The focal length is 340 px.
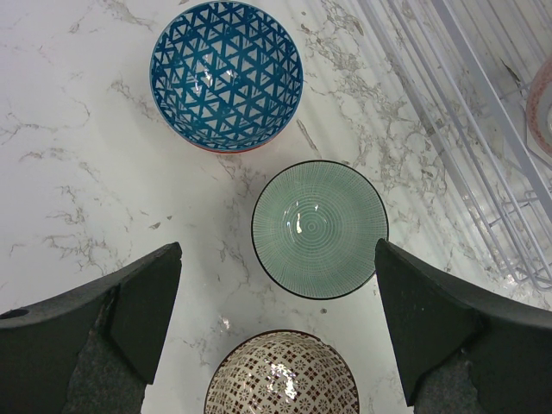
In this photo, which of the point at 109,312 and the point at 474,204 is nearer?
the point at 109,312

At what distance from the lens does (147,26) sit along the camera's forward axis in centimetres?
34.0

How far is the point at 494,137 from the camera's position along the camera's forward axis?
0.363 meters

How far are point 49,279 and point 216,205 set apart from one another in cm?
16.3

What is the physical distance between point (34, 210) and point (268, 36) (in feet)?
0.858

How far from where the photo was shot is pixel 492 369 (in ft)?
0.220

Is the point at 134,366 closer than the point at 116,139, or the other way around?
the point at 134,366

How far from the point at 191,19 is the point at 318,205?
187mm

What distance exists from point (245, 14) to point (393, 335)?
0.256 meters

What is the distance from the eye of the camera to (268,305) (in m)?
0.317

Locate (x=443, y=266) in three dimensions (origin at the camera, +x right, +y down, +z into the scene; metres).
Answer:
(0.164, 0.058, 0.338)

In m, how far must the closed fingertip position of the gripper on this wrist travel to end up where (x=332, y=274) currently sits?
0.156

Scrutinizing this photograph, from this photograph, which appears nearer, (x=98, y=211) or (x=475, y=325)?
(x=475, y=325)

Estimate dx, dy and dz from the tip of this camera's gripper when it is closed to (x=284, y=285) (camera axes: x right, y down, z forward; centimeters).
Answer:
(0.4, 4.2, 11.3)

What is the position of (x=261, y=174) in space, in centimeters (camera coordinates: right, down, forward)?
(-1.9, -3.3, 33.2)

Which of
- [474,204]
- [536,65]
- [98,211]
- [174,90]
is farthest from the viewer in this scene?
[536,65]

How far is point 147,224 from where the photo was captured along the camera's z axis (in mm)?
315

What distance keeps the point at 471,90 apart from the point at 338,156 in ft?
0.560

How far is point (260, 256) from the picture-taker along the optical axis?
0.871ft

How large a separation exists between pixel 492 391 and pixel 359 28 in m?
0.377

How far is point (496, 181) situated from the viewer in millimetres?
356

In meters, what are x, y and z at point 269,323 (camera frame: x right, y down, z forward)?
(-0.011, 0.108, 0.314)

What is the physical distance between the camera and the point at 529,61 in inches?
14.92

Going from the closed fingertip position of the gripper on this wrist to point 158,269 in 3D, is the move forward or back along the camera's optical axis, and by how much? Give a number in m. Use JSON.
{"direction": "back", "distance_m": 0.027}

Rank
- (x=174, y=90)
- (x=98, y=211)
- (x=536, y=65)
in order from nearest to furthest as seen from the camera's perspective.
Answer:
(x=174, y=90), (x=98, y=211), (x=536, y=65)

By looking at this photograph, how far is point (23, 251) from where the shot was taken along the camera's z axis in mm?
302

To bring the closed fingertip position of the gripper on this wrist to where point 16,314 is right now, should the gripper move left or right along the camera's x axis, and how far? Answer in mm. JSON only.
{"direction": "left", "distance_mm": 58}
